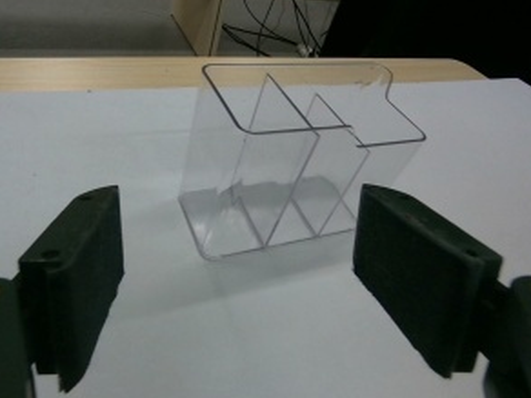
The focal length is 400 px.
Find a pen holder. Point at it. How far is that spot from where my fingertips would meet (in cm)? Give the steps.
Where the fingertips would meet: at (242, 209), depth ≈ 11.4 cm
Pen holder: at (300, 133), depth ≈ 18.8 cm
Ahead = object depth − fingertip depth = 18.8 − 11.4 = 7.4 cm
Right of the fingertips ≈ 3.4 cm
Down from the fingertips ≈ -3.1 cm
Distance = √(ahead² + right² + down²) = √(7.4² + 3.4² + (-3.1)²) = 8.7 cm
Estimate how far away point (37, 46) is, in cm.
167.5
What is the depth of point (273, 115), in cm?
25.0
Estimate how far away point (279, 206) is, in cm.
23.0
